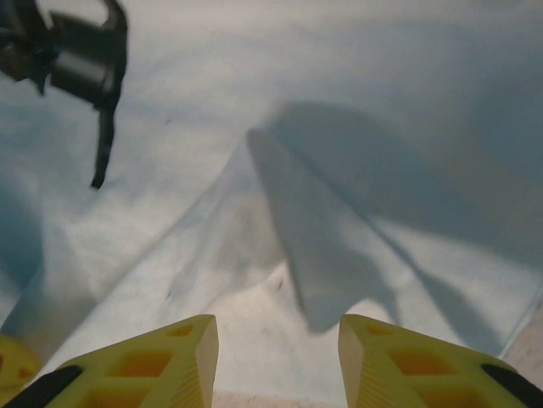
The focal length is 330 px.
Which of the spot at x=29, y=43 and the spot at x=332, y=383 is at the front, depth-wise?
The spot at x=332, y=383
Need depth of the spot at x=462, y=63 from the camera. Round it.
4 inches
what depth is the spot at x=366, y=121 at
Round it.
5 inches
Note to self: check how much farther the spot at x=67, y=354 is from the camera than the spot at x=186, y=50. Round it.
2 inches
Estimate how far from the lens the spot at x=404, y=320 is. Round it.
5 inches
